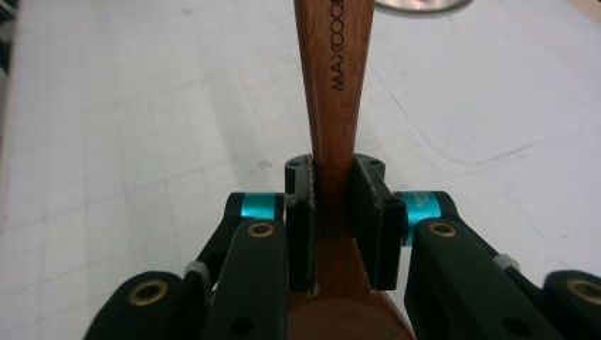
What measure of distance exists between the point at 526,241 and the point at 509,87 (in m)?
0.132

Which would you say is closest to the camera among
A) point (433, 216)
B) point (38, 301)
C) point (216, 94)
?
point (433, 216)

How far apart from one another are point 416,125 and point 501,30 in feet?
0.506

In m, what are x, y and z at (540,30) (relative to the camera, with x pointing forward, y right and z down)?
(0.285, 0.223, -0.129)

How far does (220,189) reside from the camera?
0.195 m

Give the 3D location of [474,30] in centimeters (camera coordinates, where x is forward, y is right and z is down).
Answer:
(28.4, 16.1, -12.9)

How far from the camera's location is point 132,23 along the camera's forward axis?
0.281 metres

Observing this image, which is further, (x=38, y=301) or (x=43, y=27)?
(x=43, y=27)

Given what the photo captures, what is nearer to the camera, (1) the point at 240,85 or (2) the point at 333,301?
(2) the point at 333,301

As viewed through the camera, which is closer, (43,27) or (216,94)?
(216,94)

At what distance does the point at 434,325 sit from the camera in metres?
0.063

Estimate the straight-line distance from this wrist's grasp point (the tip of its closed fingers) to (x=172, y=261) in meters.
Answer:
0.109

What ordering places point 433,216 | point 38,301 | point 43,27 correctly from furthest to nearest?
point 43,27
point 38,301
point 433,216

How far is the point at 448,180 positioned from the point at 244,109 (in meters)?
0.150

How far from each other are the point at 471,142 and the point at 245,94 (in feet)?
0.552

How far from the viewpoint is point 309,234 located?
7.6 centimetres

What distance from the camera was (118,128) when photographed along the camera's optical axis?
219 mm

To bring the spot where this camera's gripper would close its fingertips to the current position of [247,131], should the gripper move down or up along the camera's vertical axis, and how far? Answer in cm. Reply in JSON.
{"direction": "up", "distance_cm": 3.4}

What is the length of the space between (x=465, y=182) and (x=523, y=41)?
17.3cm

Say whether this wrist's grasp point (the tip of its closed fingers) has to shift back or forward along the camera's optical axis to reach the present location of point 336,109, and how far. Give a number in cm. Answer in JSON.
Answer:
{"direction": "back", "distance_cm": 2.2}

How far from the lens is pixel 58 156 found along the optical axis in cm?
20.6

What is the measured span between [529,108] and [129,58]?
0.323m

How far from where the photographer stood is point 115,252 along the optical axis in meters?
0.173

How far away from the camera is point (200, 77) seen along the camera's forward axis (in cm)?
24.6

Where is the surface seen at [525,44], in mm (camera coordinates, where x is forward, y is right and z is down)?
(274, 201, -112)

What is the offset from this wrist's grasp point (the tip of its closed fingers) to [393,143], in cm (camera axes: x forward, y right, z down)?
(10.2, 5.6, -2.4)

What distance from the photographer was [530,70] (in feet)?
0.841
